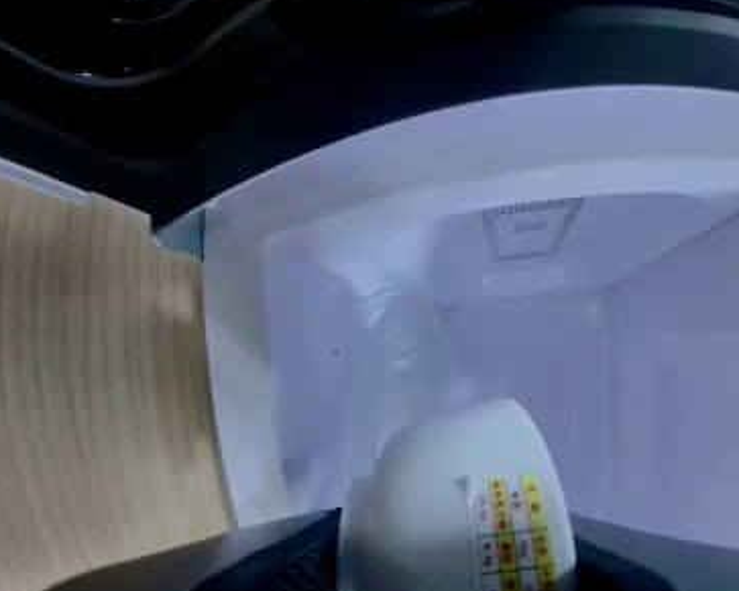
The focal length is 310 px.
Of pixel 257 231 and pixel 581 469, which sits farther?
pixel 581 469

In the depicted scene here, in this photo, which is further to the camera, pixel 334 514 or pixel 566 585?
pixel 334 514

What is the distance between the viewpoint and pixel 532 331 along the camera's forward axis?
0.890ft

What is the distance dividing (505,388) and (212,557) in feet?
0.922

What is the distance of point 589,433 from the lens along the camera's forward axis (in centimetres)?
22.7

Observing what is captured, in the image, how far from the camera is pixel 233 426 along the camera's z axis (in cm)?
9.3

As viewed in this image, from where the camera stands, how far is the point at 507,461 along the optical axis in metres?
0.068

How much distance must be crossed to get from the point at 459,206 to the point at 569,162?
0.092ft

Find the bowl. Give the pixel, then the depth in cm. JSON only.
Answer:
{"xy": [450, 543], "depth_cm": 5.9}

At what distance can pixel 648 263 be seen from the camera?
0.172 meters

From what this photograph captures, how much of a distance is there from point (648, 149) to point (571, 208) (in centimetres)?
9.8

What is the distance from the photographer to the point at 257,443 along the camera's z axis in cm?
9.2

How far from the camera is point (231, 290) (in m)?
0.098

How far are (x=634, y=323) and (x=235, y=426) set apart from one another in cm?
27.5

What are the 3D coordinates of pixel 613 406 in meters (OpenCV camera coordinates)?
(0.221, 0.094, 0.213)

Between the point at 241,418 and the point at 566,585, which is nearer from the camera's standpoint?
the point at 566,585

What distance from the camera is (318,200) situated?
8.2 cm

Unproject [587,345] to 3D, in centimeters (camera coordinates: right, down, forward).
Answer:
(20.5, 4.1, 24.4)
